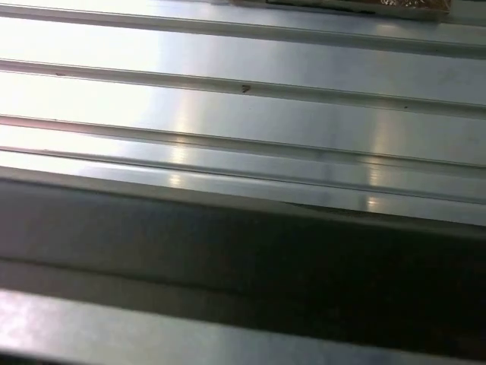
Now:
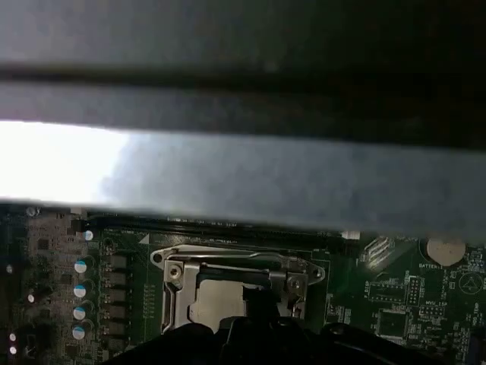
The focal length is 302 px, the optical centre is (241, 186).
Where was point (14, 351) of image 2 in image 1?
out of view
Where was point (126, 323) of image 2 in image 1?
out of view
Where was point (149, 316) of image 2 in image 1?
out of view
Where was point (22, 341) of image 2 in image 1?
out of view
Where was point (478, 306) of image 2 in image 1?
out of view
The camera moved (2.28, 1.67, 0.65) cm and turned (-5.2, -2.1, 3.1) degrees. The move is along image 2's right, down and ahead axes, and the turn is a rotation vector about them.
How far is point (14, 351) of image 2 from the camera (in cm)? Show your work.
In image 1: out of view, so can't triangulate
Depth by eye ≈ 18.4 cm
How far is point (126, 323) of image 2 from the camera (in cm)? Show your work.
In image 1: out of view, so can't triangulate
Depth by eye ≈ 18.5 cm
